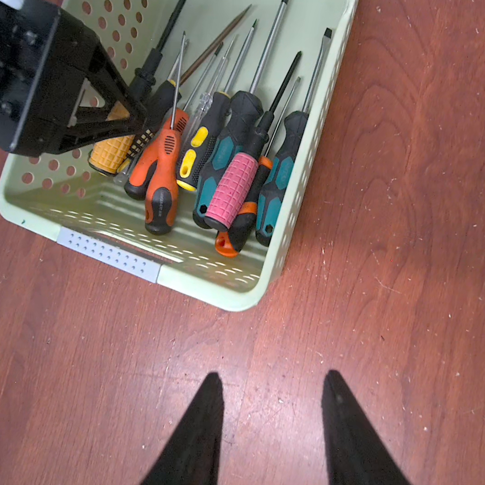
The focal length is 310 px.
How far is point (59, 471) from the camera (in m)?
0.268
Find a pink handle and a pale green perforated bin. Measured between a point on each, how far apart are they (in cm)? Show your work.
Pink handle: at (233, 187), depth ≈ 22.9 cm
Pale green perforated bin: at (57, 198), depth ≈ 25.8 cm
Gap across the image ≈ 15.2 cm
Depth gap = 25.8 − 22.9 = 2.9 cm
Straight-line distance = √(gap across the image² + depth gap²) = √(15.2² + 2.9²) = 15.5 cm
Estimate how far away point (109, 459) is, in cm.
25.9
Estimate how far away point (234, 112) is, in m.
0.263
